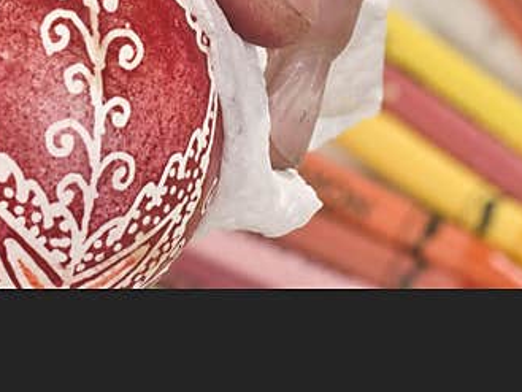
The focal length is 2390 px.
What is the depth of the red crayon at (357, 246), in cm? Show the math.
Opposite edges: (317, 216), (460, 287)
Real size ≈ 2.3 cm
Size in the image = √((460 − 317)² + (287 − 216)²) = 160 px
Depth = focal length × real size ÷ size in the image = 2390 × 2.3 ÷ 160 = 34.4 cm
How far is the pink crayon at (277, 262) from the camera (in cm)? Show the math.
Opposite edges: (170, 275), (367, 285)
Real size ≈ 2.8 cm
Size in the image = √((367 − 170)² + (285 − 275)²) = 197 px
Depth = focal length × real size ÷ size in the image = 2390 × 2.8 ÷ 197 = 34.0 cm
